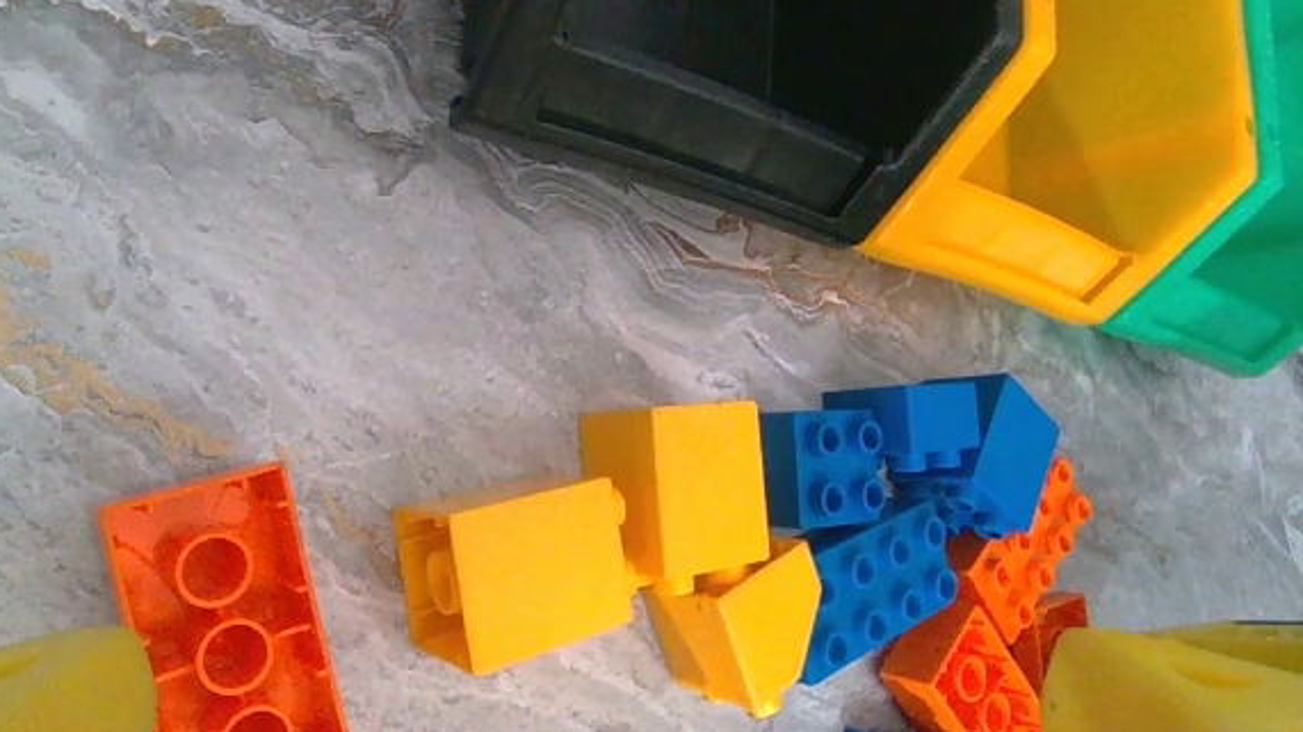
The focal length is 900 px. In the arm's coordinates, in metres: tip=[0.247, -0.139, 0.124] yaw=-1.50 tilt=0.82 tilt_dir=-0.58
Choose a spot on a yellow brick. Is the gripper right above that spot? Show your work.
Yellow brick: at (514, 575)
Going straight down, the gripper lands at: (336, 601)
Error right in the image: about 0.033 m
Error up in the image: about 0.004 m
Image right, in the arm's axes = (cos(yaw), sin(yaw)) = (cos(-1.50), sin(-1.50)) = (0.071, -0.997)
Image up, in the arm's axes = (-sin(yaw), cos(yaw)) = (0.997, 0.071)
Move = error right * image right + error up * image up = 0.033 * (0.071, -0.997) + 0.004 * (0.997, 0.071) = (0.006, -0.033) m
New position = tip + move = (0.247, -0.139) + (0.006, -0.033) = (0.253, -0.172) m
Length of the move = sqrt(0.006^2 + (-0.033)^2) = 0.034 m
Lined up (within 0.02 m)? 0.034 >= 0.02, so no
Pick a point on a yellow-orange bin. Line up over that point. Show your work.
Yellow-orange bin: at (1148, 147)
Going straight down, the gripper lands at: (336, 601)
Error right in the image: about 0.251 m
Error up in the image: about 0.135 m
Image right, in the arm's axes = (cos(yaw), sin(yaw)) = (cos(-1.50), sin(-1.50)) = (0.071, -0.997)
Image up, in the arm's axes = (-sin(yaw), cos(yaw)) = (0.997, 0.071)
Move = error right * image right + error up * image up = 0.251 * (0.071, -0.997) + 0.135 * (0.997, 0.071) = (0.152, -0.241) m
New position = tip + move = (0.247, -0.139) + (0.152, -0.241) = (0.399, -0.380) m
Length of the move = sqrt(0.152^2 + (-0.241)^2) = 0.285 m
Lined up already (within 0.02 m)? 0.285 >= 0.02, so no
